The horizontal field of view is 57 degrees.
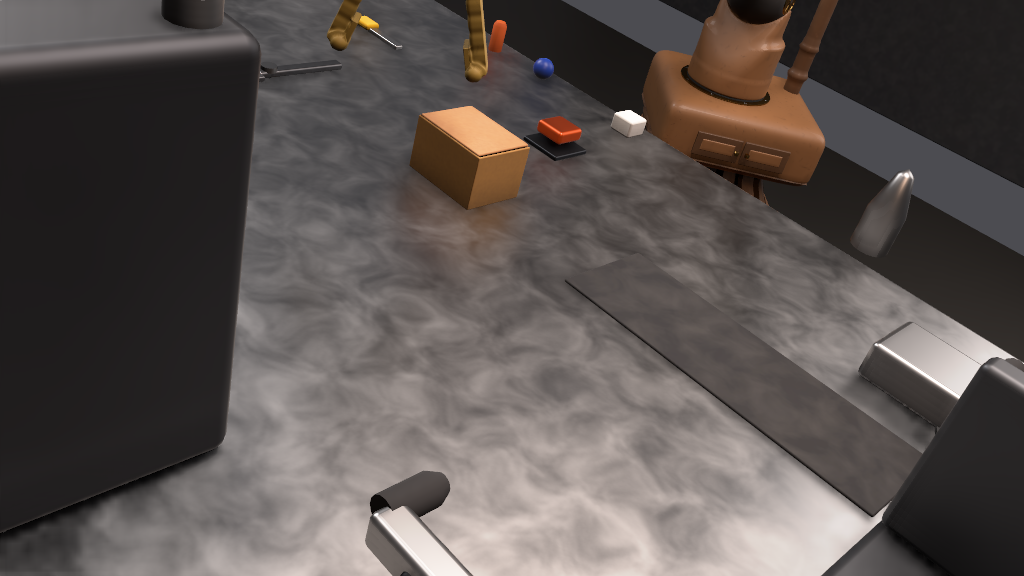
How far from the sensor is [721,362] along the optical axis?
41.24 inches

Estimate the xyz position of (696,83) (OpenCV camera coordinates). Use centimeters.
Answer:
(41.2, -45.6, 211.8)

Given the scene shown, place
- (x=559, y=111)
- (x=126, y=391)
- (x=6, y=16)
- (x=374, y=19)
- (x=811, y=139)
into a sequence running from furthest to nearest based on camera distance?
(x=811, y=139) > (x=374, y=19) > (x=559, y=111) > (x=126, y=391) > (x=6, y=16)

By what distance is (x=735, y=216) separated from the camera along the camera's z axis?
4.486 feet

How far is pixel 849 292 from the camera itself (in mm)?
1260

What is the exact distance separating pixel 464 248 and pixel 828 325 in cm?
46.1

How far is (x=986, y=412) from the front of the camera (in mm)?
756

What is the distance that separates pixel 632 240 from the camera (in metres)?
1.237

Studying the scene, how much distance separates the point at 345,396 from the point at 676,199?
0.672 m

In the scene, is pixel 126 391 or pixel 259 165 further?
pixel 259 165

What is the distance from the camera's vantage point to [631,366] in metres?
1.011

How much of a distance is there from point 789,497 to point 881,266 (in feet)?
8.306

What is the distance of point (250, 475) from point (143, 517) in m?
0.088

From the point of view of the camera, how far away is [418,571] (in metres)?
0.560

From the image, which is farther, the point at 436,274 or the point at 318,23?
the point at 318,23

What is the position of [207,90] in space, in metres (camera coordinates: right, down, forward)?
(-0.185, -0.120, 0.577)

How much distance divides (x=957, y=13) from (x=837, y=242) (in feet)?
5.284

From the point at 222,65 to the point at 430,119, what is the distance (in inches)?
25.32

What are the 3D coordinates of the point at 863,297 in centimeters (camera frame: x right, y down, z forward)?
(46.6, 1.3, 125.8)

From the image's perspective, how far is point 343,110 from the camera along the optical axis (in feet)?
4.428

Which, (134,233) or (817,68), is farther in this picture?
(817,68)

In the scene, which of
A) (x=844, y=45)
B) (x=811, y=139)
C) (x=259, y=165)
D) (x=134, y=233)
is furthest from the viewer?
(x=844, y=45)

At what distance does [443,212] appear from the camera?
1.182m
